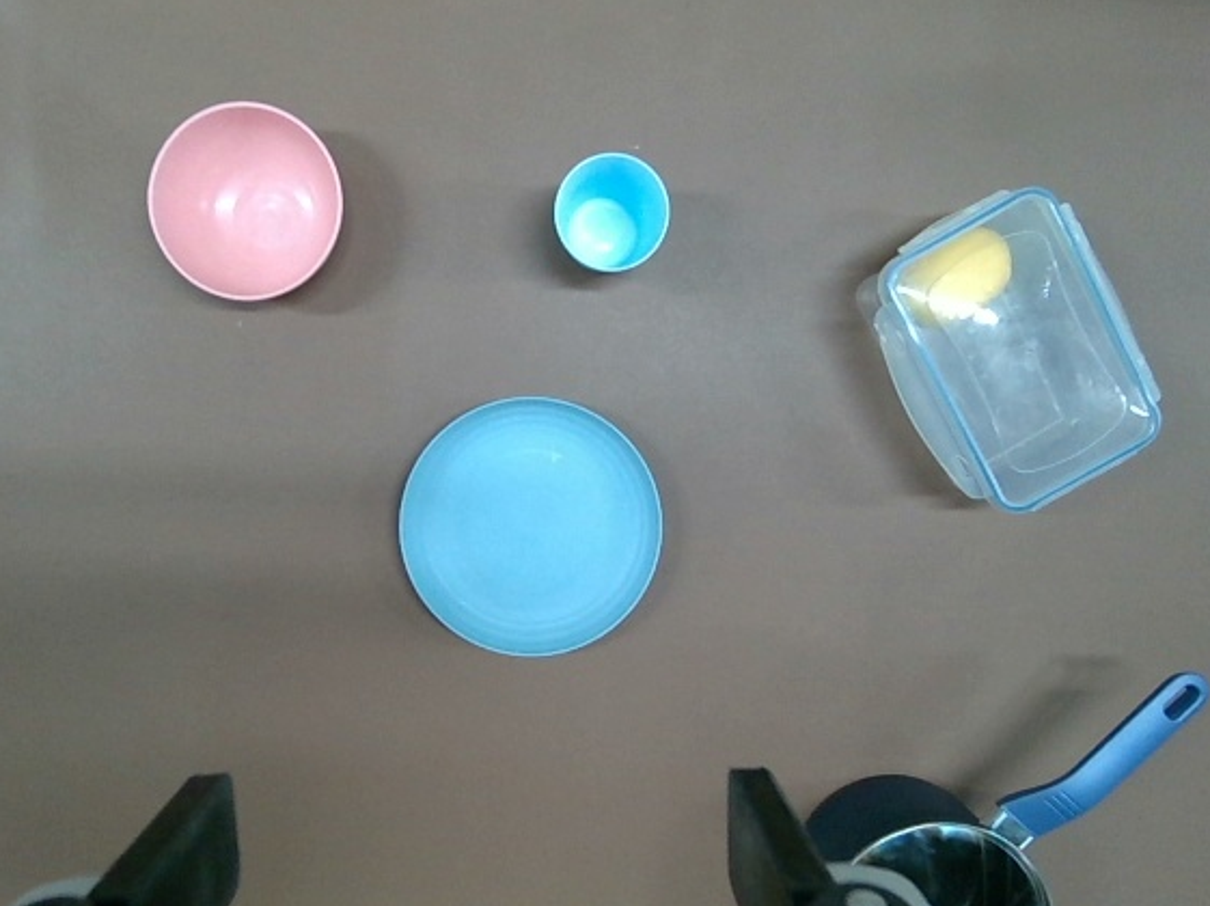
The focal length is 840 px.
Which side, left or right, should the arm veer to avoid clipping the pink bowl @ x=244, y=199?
right

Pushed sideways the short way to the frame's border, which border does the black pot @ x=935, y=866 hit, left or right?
right

